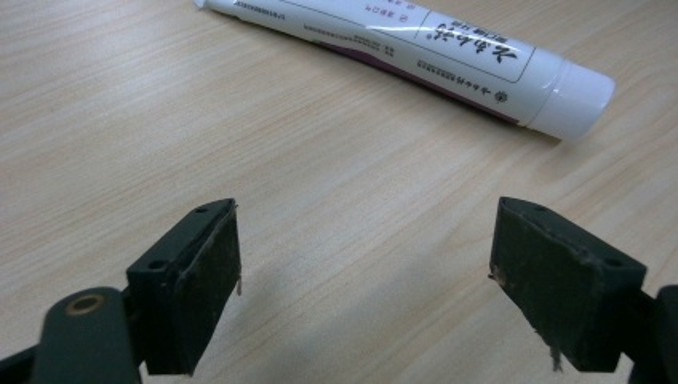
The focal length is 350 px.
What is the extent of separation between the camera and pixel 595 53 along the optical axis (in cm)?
18.4

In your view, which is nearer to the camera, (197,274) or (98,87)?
(197,274)

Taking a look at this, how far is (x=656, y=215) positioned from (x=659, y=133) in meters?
0.046

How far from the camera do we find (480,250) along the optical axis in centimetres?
12.6

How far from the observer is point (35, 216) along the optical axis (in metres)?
0.125

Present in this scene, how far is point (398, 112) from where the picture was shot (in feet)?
0.515

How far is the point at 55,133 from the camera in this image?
0.143 metres

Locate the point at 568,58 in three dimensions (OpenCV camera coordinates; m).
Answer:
(0.120, -0.070, 0.181)

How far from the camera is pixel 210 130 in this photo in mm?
148

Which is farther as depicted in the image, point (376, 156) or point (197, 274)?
point (376, 156)

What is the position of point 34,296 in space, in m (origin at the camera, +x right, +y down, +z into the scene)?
(-0.099, 0.034, 0.111)

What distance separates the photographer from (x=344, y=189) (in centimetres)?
13.6

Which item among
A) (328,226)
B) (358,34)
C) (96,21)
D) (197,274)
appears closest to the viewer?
(197,274)

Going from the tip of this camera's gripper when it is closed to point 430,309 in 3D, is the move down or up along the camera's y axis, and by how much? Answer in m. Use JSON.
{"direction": "down", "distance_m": 0.031}

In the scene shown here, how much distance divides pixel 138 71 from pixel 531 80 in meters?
0.173

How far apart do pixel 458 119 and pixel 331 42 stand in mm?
70

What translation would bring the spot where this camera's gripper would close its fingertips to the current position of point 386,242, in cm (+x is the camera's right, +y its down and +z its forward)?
(0.7, 1.1, 1.2)

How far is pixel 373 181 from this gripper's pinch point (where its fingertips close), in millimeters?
28

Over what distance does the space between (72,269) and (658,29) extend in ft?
1.002

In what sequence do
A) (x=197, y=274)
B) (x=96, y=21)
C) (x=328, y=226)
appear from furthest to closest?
1. (x=96, y=21)
2. (x=328, y=226)
3. (x=197, y=274)

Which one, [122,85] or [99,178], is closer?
[99,178]

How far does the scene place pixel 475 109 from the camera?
0.526 ft

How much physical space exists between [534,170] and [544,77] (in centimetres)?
3.7

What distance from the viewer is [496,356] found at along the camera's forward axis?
109 millimetres

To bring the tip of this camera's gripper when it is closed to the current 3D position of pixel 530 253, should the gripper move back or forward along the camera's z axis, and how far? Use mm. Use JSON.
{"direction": "back", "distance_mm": 34}

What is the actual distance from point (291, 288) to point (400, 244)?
42 mm

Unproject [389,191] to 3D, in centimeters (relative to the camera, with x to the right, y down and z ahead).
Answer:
(2.0, 0.0, 13.7)
